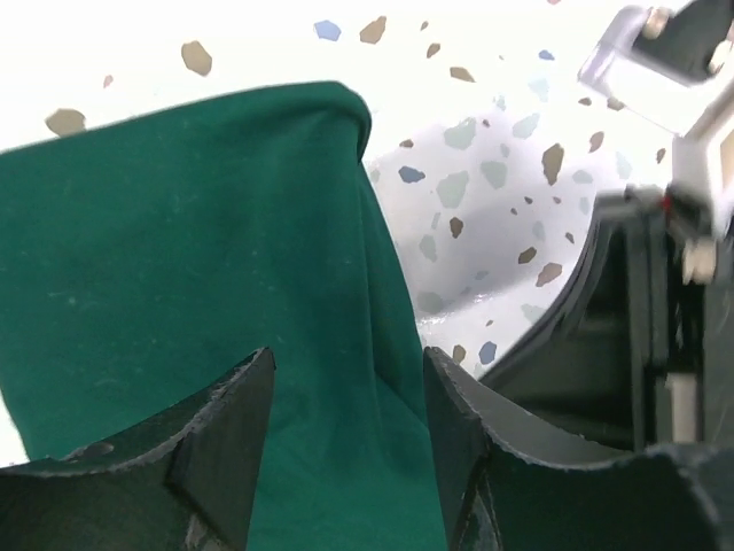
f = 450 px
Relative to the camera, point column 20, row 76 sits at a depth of 224 millimeters.
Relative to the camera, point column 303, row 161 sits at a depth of 244 millimeters.
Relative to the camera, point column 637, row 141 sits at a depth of 287 millimeters.
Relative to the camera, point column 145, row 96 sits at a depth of 235 millimeters.
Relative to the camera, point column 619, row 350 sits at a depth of 148 millimeters.
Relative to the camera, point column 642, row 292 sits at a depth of 135 millimeters.
